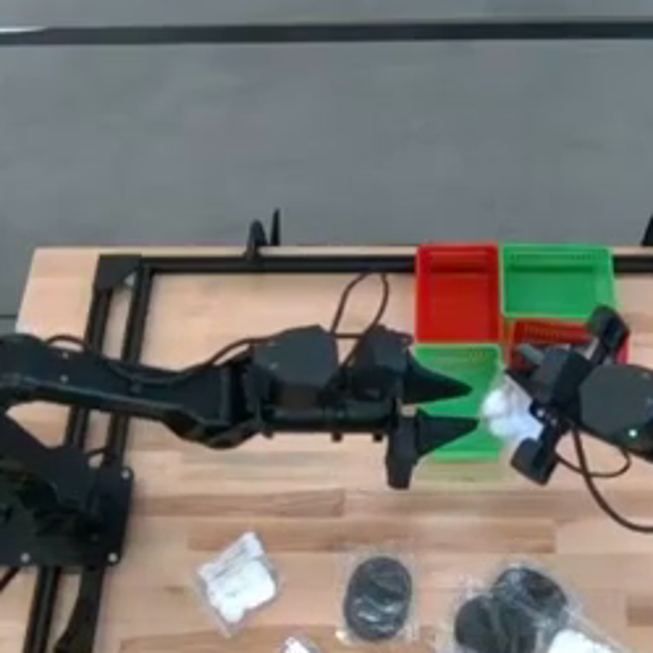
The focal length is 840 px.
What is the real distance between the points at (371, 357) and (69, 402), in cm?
26.8
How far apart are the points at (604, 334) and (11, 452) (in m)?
0.579
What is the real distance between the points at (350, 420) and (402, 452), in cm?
7.8
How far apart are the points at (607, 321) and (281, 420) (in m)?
0.327
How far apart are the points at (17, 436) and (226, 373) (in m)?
0.219
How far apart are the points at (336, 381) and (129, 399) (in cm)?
19.3
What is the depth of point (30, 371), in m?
0.678
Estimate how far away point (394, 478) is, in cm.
78.3
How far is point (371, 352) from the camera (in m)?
0.799
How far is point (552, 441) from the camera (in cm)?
80.8
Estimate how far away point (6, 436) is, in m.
0.793
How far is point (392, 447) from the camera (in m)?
0.776
